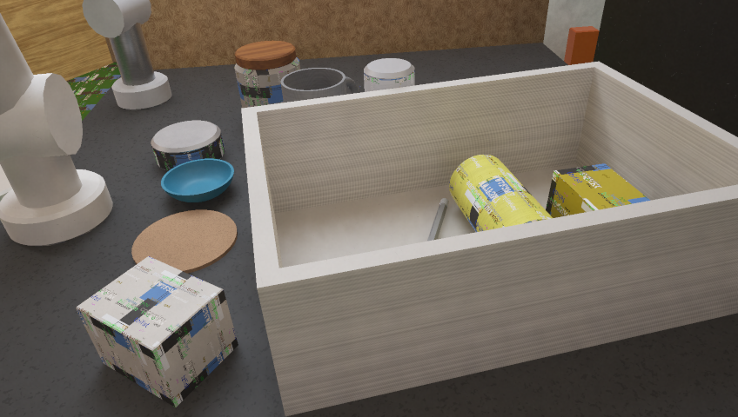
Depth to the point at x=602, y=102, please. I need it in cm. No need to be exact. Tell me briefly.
55 centimetres, roughly.
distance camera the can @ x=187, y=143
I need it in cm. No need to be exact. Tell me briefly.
Depth: 64 centimetres.
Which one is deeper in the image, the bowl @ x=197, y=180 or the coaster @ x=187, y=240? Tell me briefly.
Probably the bowl.
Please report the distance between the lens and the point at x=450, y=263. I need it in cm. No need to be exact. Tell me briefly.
That's 32 centimetres.
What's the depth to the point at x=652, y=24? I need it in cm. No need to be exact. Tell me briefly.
It's about 85 centimetres away.
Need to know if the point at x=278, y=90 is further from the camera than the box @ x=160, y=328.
Yes
